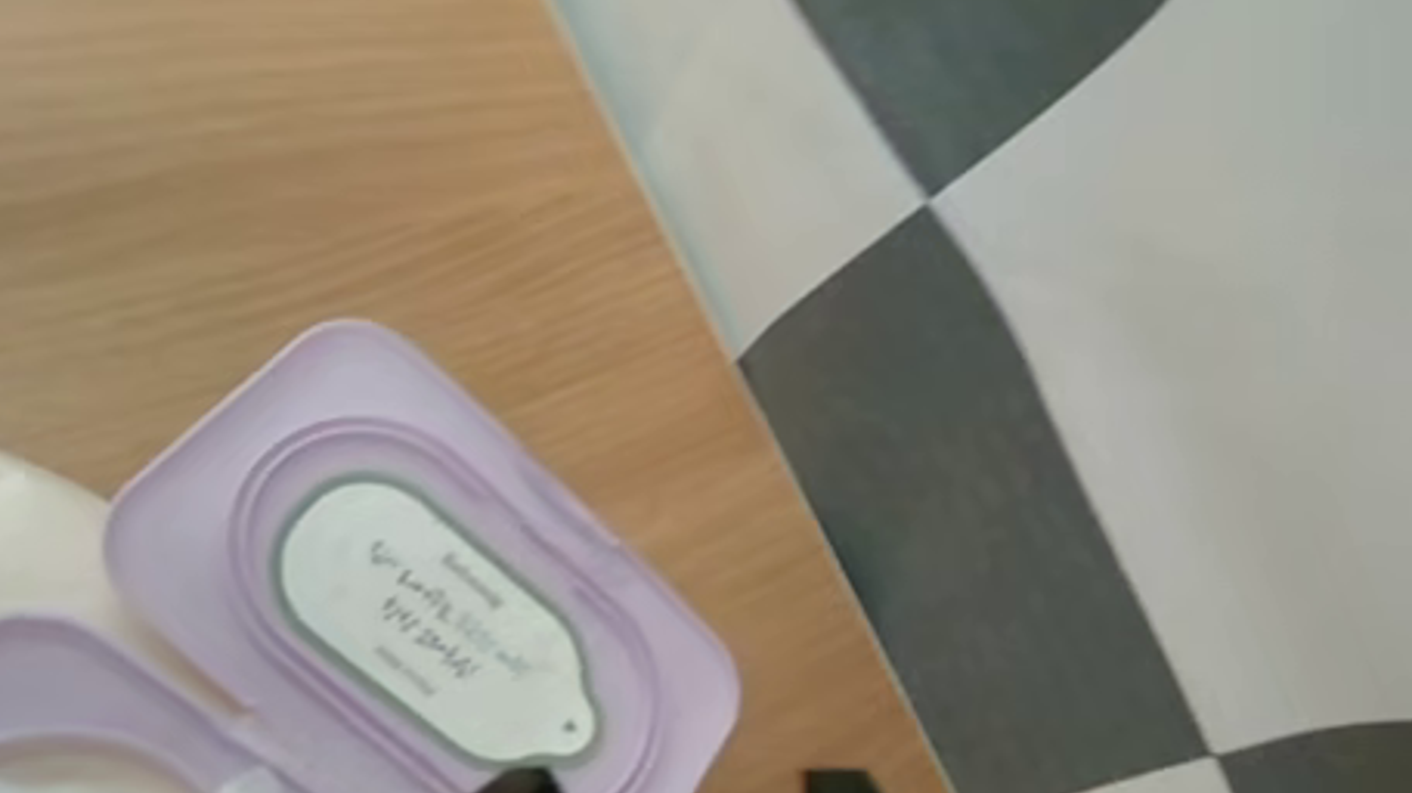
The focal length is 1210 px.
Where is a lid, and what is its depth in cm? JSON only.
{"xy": [422, 617], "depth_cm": 21.4}
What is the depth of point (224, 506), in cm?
19.7
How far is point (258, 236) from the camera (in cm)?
29.8
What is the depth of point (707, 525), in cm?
33.9
